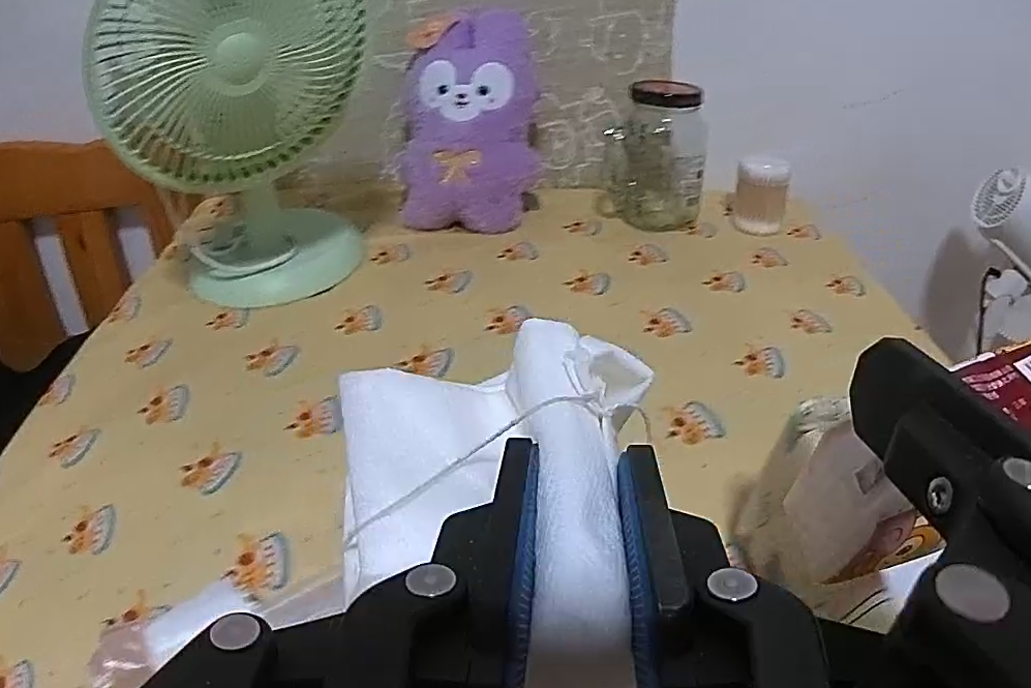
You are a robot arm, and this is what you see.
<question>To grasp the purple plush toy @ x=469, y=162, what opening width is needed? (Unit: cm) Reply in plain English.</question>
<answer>The width across the purple plush toy @ x=469, y=162 works out to 11.9 centimeters.</answer>
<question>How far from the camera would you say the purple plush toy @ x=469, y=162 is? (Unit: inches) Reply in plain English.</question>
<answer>Relative to the camera, the purple plush toy @ x=469, y=162 sits at a depth of 23.1 inches.</answer>
